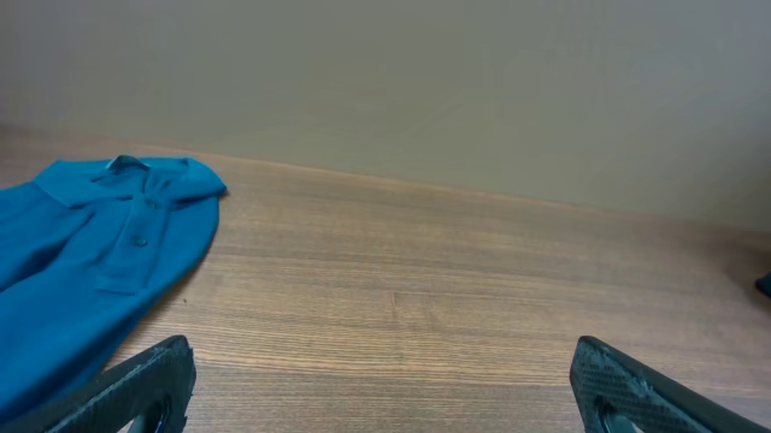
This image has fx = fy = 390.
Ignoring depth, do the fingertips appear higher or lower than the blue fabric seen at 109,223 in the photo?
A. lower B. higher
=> A
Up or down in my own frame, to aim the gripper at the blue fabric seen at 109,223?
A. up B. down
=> B
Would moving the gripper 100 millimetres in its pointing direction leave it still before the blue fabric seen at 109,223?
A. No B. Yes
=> B
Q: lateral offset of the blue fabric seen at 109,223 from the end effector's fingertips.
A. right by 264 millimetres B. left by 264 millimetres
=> B
